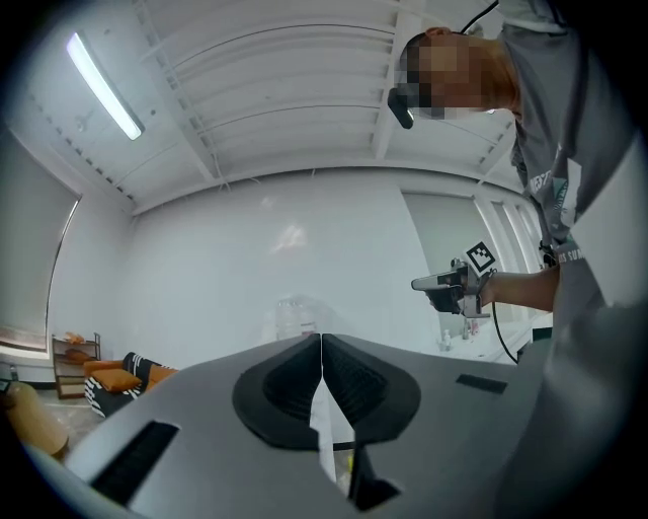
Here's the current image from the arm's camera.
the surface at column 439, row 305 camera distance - 0.3 meters.
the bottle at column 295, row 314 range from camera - 0.8 meters.
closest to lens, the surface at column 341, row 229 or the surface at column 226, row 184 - The surface at column 341, row 229.
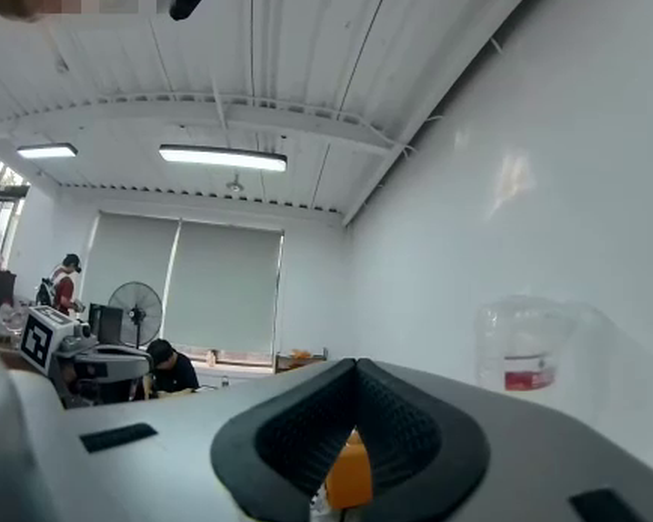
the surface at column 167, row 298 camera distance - 3.1 meters.
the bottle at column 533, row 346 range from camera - 0.4 meters.
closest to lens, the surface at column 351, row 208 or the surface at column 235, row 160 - The surface at column 235, row 160.
